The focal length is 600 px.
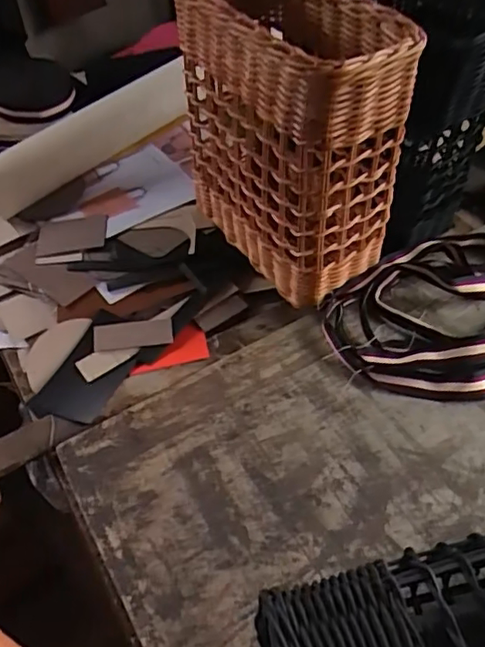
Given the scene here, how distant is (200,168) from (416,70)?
1.029 feet

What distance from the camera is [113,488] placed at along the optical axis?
0.563m

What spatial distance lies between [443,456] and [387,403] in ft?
0.248

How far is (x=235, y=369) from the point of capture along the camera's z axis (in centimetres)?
65.3

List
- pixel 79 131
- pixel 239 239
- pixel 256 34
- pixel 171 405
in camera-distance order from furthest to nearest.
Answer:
pixel 79 131, pixel 239 239, pixel 171 405, pixel 256 34

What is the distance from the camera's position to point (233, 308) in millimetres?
731

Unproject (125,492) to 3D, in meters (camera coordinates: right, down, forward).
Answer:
(-0.109, 0.157, 0.560)

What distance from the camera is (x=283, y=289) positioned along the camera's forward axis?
70.6 centimetres

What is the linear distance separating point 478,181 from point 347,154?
0.436 meters

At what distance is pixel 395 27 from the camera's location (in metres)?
0.556

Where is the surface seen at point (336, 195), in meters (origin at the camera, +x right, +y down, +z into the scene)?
(0.091, -0.125, 0.580)

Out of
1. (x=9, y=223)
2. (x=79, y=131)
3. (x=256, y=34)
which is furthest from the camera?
(x=79, y=131)

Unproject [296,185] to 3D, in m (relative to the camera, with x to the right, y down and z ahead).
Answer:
(0.053, -0.134, 0.582)

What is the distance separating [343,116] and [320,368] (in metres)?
0.265

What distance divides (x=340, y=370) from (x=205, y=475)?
185 mm

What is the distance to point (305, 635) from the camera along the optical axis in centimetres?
36.8

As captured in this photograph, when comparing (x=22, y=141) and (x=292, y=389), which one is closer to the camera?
(x=292, y=389)

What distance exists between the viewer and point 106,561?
1.715 ft

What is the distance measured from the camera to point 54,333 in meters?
0.705

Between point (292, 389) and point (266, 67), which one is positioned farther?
point (292, 389)

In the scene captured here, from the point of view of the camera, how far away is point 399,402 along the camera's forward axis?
62.1 centimetres

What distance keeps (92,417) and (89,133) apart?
0.511 metres

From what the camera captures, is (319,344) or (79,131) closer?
(319,344)
